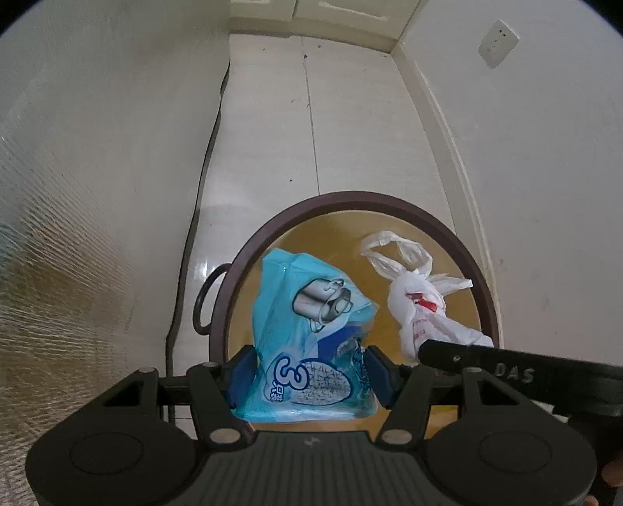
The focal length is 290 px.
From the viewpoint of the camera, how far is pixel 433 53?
0.546 meters

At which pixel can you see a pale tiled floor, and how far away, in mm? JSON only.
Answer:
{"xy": [312, 129], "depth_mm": 561}

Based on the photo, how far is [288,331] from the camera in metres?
0.130

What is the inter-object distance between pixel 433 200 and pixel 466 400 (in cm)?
60.8

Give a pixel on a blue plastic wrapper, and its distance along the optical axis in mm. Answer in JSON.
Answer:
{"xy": [308, 331], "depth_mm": 128}

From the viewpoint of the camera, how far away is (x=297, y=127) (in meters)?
0.554

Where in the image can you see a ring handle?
(205, 300)

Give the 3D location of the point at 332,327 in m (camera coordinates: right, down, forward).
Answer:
(0.009, 0.019, 0.127)

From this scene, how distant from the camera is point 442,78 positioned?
545 mm

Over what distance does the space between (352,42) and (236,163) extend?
64.7 cm

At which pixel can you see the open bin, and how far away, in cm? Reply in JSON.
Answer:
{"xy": [491, 308], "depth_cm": 23.6}

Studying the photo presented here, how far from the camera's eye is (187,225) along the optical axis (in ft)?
1.316

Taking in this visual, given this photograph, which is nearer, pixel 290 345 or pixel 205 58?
pixel 290 345

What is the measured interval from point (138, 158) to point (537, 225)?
0.572 m

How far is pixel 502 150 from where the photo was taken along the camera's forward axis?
1.413 ft

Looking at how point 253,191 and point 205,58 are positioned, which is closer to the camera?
point 205,58

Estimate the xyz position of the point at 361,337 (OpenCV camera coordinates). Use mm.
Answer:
(23, 24, 131)

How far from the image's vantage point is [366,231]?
25.3 cm

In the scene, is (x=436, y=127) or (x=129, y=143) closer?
(x=129, y=143)

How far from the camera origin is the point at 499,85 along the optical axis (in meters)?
0.389

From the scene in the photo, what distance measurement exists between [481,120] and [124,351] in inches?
28.25
